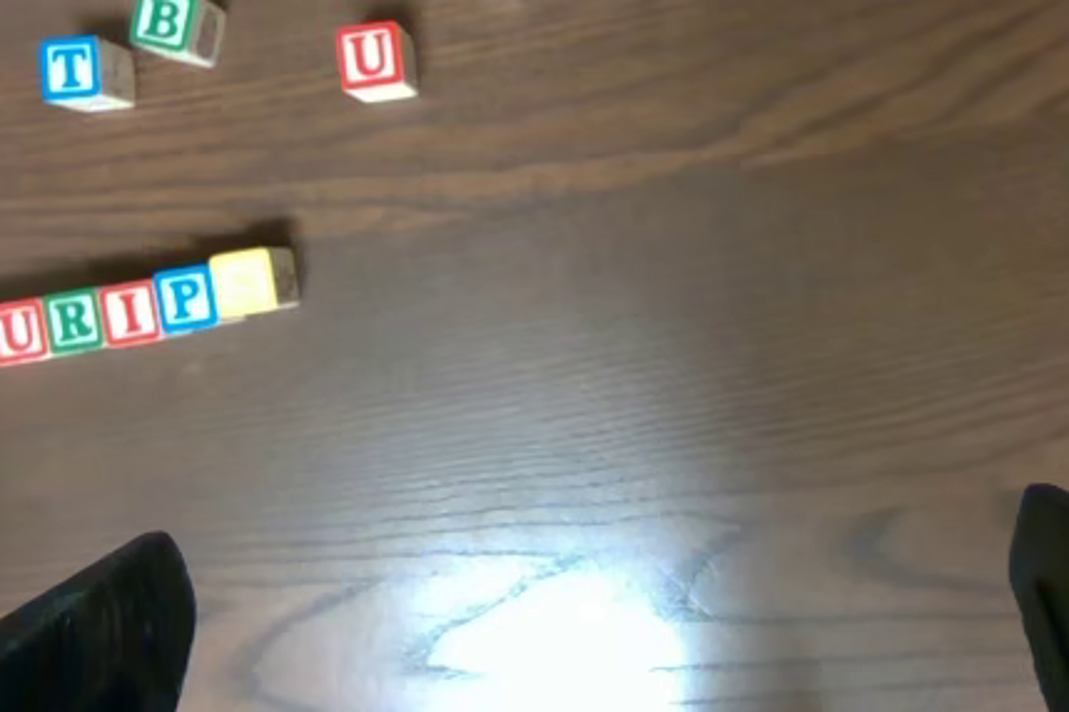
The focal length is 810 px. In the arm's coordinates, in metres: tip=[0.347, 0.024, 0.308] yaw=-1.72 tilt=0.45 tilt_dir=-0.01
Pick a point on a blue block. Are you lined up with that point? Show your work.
Blue block: at (185, 292)
Where the gripper would land: (616, 361)
Gap right in the image ≈ -0.210 m
Gap up in the image ≈ 0.034 m
Image right, in the arm's axes = (cos(yaw), sin(yaw)) = (cos(-1.72), sin(-1.72)) = (-0.149, -0.989)
Image up, in the arm's axes = (-sin(yaw), cos(yaw)) = (0.989, -0.149)
Move = gap right × image right + gap up × image up = -0.210 × (-0.149, -0.989) + 0.034 × (0.989, -0.149) = (0.065, 0.203) m
Goal = tip + move = (0.347, 0.024) + (0.065, 0.203) = (0.412, 0.227) m
Length of the move = √(0.065² + 0.203²) = 0.213 m
Lined up (within 0.02 m)? 0.213 ≥ 0.02, so no
